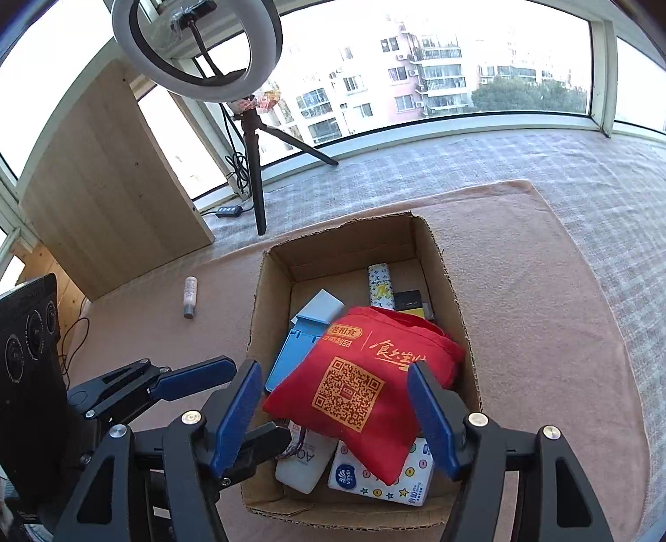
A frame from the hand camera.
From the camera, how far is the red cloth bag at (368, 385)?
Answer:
15.9 centimeters.
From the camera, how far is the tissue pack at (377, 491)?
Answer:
14.5 centimeters.
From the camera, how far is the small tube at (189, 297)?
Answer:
37.1 centimeters.
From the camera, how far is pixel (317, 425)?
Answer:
15.9 centimeters.
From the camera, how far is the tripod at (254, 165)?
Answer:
38.2 centimeters.
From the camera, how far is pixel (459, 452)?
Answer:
5.7 centimeters.
